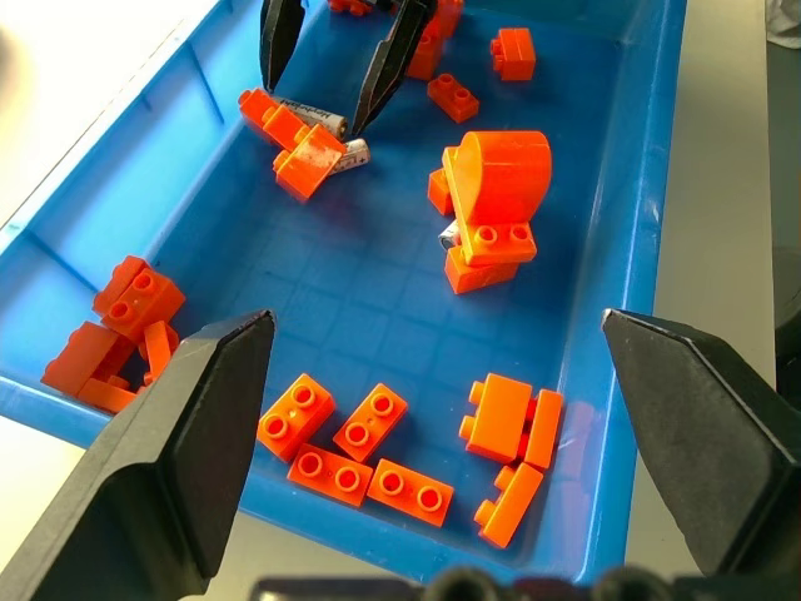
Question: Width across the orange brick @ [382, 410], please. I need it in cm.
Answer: about 1.5 centimetres

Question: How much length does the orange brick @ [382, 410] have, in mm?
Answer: about 28 millimetres

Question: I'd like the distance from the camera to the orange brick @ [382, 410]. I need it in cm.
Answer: about 19.1 centimetres

